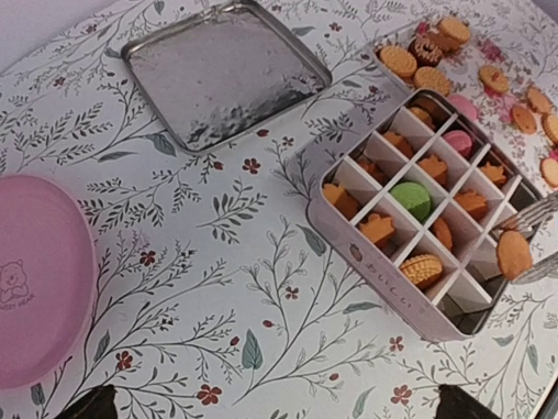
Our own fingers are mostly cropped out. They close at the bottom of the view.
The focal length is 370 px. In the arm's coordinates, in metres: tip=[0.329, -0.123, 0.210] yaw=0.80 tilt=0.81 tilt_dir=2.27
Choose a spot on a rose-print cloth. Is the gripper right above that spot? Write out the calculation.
Rose-print cloth: pixel (265, 373)
Spot straight below the gripper: (251, 376)
Offset right in the image ~ 0.011 m
Offset up in the image ~ 0.003 m
Image right, in the arm's axes = (cos(yaw), sin(yaw)) = (cos(0.80), sin(0.80)) = (0.697, 0.717)
Image up, in the arm's axes = (-sin(yaw), cos(yaw)) = (-0.717, 0.697)
Move = offset right * image right + offset up * image up = 0.011 * (0.697, 0.717) + 0.003 * (-0.717, 0.697) = (0.006, 0.010) m
New position = tip + move = (0.329, -0.123) + (0.006, 0.010) = (0.335, -0.113) m
Distance to move = sqrt(0.006**2 + 0.010**2) = 0.012 m
Lined up (within 0.02 m)? 0.012 < 0.02, so yes
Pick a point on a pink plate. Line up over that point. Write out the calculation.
Pink plate: pixel (11, 266)
Spot straight below the gripper: (251, 376)
Offset right in the image ~ -0.229 m
Offset up in the image ~ 0.079 m
Image right, in the arm's axes = (cos(yaw), sin(yaw)) = (cos(0.80), sin(0.80)) = (0.697, 0.717)
Image up, in the arm's axes = (-sin(yaw), cos(yaw)) = (-0.717, 0.697)
Move = offset right * image right + offset up * image up = -0.229 * (0.697, 0.717) + 0.079 * (-0.717, 0.697) = (-0.216, -0.109) m
New position = tip + move = (0.329, -0.123) + (-0.216, -0.109) = (0.113, -0.232) m
Distance to move = sqrt((-0.216)**2 + (-0.109)**2) = 0.242 m
Lined up to begin with (within 0.02 m)? 0.242 >= 0.02, so no
